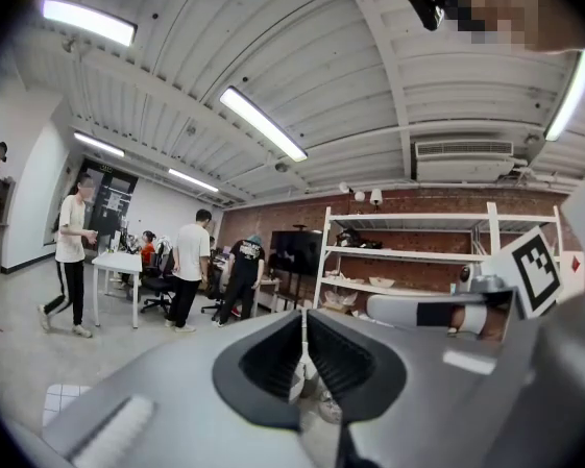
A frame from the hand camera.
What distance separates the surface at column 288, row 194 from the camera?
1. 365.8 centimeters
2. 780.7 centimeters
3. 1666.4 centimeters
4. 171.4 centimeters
1
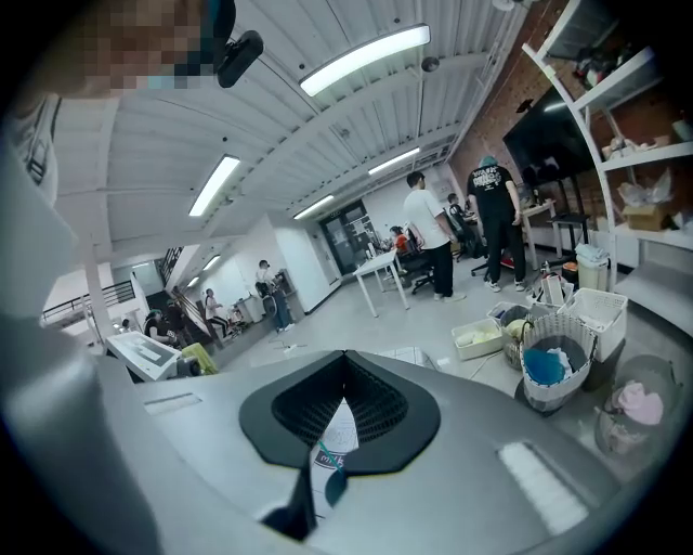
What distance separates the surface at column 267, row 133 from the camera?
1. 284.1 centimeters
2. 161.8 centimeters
2
